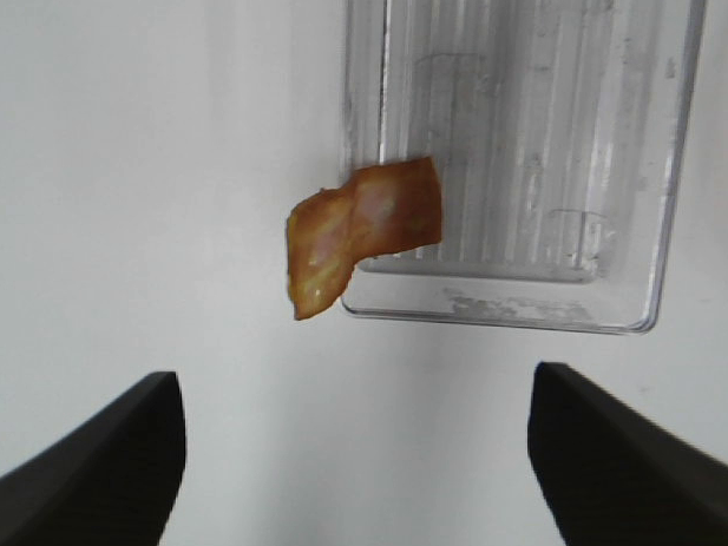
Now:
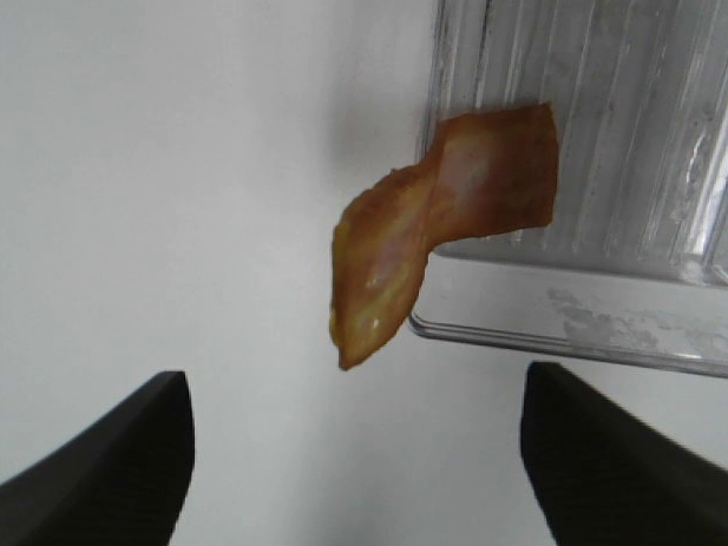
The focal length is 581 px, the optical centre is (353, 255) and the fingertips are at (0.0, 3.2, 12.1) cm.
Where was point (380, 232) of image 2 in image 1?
[316, 229]
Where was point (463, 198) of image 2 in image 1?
[378, 226]
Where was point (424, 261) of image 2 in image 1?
[350, 262]
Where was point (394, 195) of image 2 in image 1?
[324, 205]
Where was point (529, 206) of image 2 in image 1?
[424, 229]
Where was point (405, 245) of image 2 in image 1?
[334, 242]
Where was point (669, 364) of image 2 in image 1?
[523, 325]
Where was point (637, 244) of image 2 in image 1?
[503, 254]
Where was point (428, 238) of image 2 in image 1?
[352, 246]
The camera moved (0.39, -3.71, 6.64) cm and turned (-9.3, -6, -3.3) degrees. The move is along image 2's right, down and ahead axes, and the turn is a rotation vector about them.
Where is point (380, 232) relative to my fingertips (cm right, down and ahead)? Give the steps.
In image 1: (316, 229)
Lens distortion: small
Corrected for the turn = (316, 229) rotated by (9.3, 6, 3.3) degrees = (381, 133)
Disparity in y = 133 - 232 = -99 px
Pixels from centre = 133 - 255 = -122 px
Depth = (focal length * move down - pixels from centre * move ahead) / disparity = (581 * (-3.71) - (-122) * 6.64) / (-99) = (-2155.51 - (-810.08)) / (-99) = -1345.43 / (-99) = 13.6 cm
Right of the camera = (x - centre x) * depth / focal length = (380 - 353) * 13.6 / 581 = 0.6 cm
Down from the camera = (y - centre y) * depth / focal length = (232 - 255) * 13.6 / 581 = -0.5 cm
Offset = (right, down, depth) - fingertips = (0.6, -0.5, 13.6) - (0.0, 3.2, 12.1) = (0.6, -3.7, 1.5) cm
Would the fingertips close on that exact spot? no
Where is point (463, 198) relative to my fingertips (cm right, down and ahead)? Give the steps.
In image 1: (378, 226)
Lens distortion: small
Corrected for the turn = (378, 226) rotated by (9.3, 6, 3.3) degrees = (445, 132)
Disparity in y = 132 - 198 = -66 px
Pixels from centre = 132 - 255 = -123 px
Depth = (focal length * move down - pixels from centre * move ahead) / disparity = (581 * (-3.71) - (-123) * 6.64) / (-66) = (-2155.51 - (-816.72)) / (-66) = -1338.79 / (-66) = 20.3 cm
Right of the camera = (x - centre x) * depth / focal length = (463 - 353) * 20.3 / 581 = 3.8 cm
Down from the camera = (y - centre y) * depth / focal length = (198 - 255) * 20.3 / 581 = -2.0 cm
Offset = (right, down, depth) - fingertips = (3.8, -2.0, 20.3) - (0.0, 3.2, 12.1) = (3.8, -5.2, 8.2) cm
Would the fingertips close on that exact spot? no
